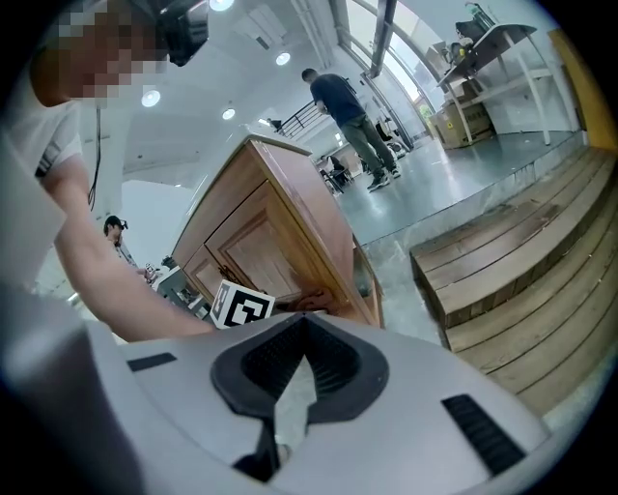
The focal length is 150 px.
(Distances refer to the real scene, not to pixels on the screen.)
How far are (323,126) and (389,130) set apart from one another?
253.5 cm

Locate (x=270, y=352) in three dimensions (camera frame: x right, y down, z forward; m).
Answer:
(-0.020, 0.061, 0.069)

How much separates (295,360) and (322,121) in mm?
6469

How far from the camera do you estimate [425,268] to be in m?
0.41

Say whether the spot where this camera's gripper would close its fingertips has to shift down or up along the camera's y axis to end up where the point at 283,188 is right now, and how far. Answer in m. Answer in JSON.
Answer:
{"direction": "up", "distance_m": 0.139}

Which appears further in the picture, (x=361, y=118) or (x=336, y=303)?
(x=361, y=118)

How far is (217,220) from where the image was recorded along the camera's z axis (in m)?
0.28

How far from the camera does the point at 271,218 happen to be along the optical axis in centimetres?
23.5

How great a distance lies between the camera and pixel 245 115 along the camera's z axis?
14.113 ft

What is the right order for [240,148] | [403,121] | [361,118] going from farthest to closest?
[403,121] > [361,118] > [240,148]

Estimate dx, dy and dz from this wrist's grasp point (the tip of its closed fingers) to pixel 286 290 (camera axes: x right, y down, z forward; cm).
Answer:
(-3.7, 4.9, 20.3)

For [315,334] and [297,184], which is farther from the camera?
[297,184]

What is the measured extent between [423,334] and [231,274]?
0.64 m

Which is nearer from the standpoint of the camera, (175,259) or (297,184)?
(297,184)

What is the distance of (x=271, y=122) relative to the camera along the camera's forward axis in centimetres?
506.4

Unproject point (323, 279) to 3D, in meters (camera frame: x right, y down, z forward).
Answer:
(0.031, 0.067, 0.267)

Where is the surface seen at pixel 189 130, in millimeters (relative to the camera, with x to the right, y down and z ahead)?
(-3701, -3613, 3156)

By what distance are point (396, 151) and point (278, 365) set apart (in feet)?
13.93

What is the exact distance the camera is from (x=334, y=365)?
70 mm

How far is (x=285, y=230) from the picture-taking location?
0.24 meters

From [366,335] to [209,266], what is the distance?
0.43 metres

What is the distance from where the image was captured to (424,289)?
50.2 cm

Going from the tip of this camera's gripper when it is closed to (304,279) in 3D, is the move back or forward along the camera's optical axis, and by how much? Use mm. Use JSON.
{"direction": "forward", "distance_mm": 173}

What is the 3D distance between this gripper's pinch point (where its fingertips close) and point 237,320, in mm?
111

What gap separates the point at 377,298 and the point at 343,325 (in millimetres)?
492

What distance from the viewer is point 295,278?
11.23 inches

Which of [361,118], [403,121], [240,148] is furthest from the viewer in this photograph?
[403,121]
